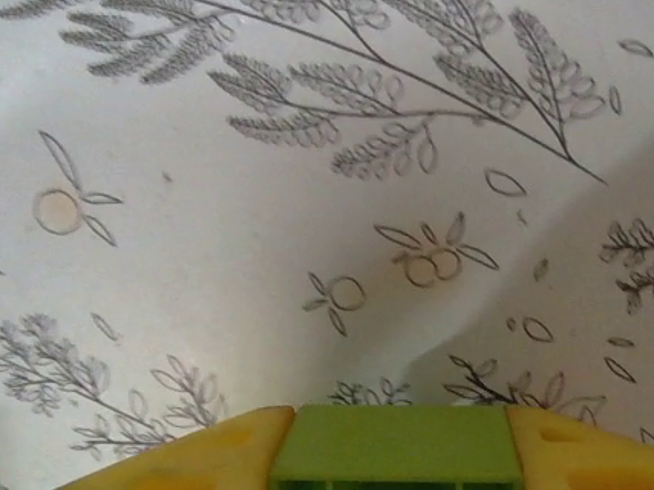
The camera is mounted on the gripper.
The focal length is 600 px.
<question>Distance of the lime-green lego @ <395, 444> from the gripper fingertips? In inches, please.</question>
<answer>0.5</answer>
